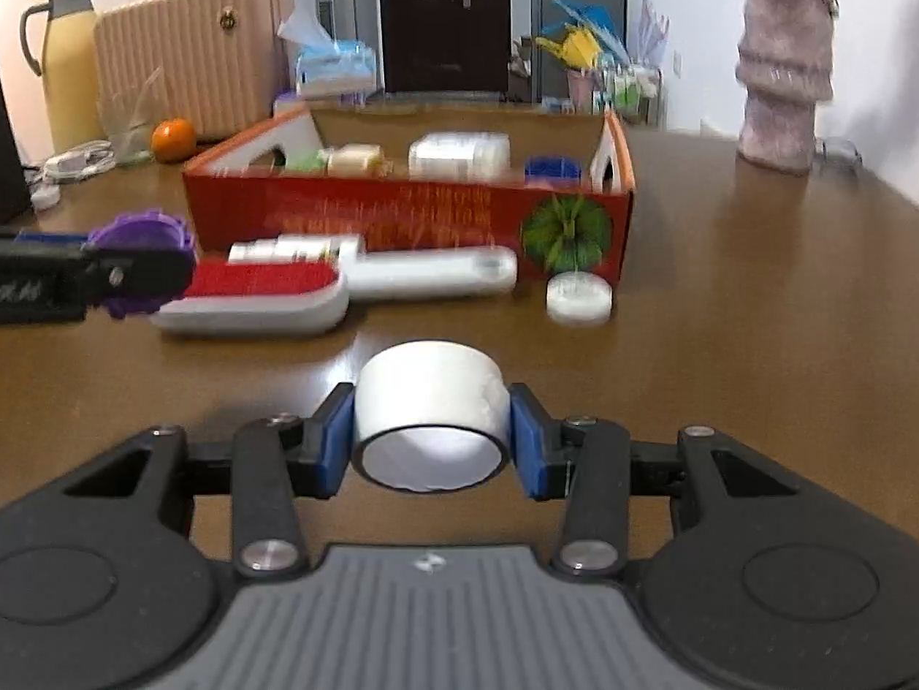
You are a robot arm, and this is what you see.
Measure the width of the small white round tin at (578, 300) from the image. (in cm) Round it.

~4 centimeters

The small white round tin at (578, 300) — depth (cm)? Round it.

~31 centimeters

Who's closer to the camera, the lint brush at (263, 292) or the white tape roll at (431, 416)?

The white tape roll

